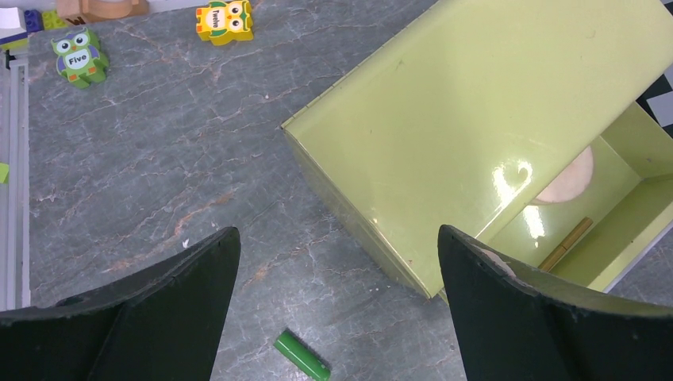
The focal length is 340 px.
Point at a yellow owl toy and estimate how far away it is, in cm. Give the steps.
Location: (223, 19)
Opposite edges: (197, 23), (252, 22)
Apparent span = √((252 - 197)² + (23 - 22)²) = 55 px
True span ≈ 7.1 cm
Distance from the camera = focal length × true span / apparent span = 340 × 7.1 / 55 = 43.9 cm
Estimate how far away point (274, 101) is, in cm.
43.7
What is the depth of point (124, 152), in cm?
42.5
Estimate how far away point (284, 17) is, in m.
0.461
